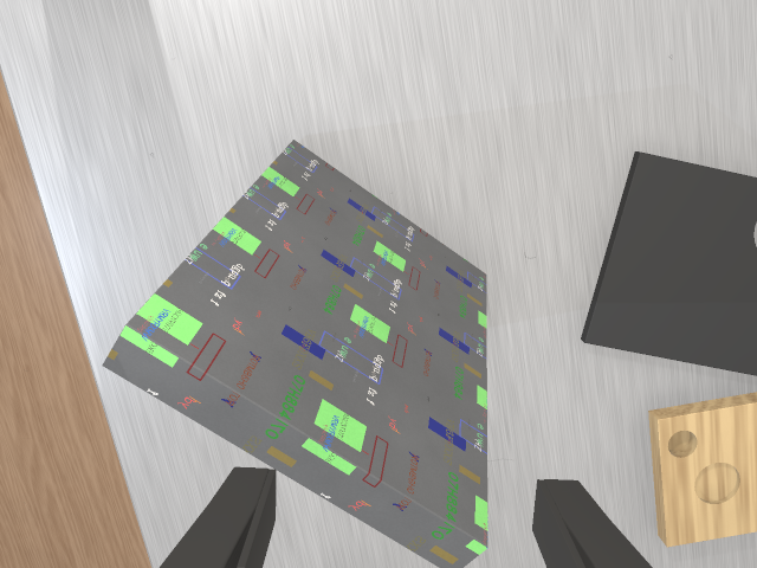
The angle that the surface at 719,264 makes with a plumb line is 90 degrees.
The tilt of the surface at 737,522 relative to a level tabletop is 0 degrees.
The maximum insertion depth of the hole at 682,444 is 1cm.
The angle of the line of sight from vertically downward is 14 degrees.
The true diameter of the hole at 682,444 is 2cm.
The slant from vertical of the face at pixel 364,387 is 18 degrees.
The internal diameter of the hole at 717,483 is 3cm.
